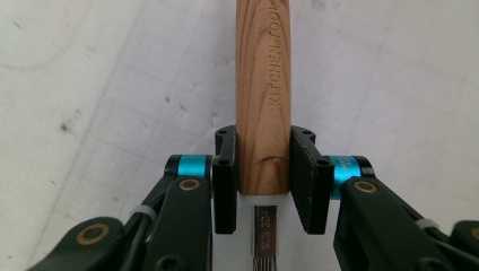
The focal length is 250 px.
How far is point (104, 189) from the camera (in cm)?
11.9
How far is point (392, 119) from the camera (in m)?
0.13
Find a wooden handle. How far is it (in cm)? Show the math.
Location: (263, 54)
Edges: (236, 97), (289, 97)
Size in the image = 289 - 236 = 53 px
Actual size ≈ 1.8 cm
Depth = focal length × actual size / size in the image = 250 × 1.8 / 53 = 8.5 cm
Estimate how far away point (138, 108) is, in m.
0.12
